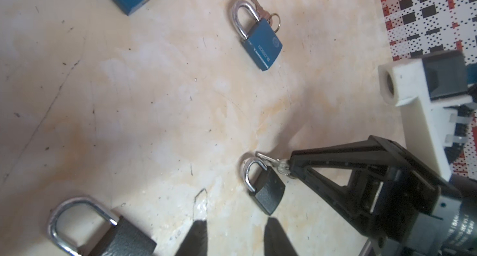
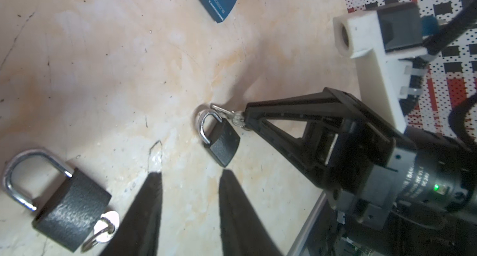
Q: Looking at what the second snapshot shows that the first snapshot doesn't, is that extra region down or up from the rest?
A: down
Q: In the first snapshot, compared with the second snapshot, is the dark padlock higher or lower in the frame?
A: lower
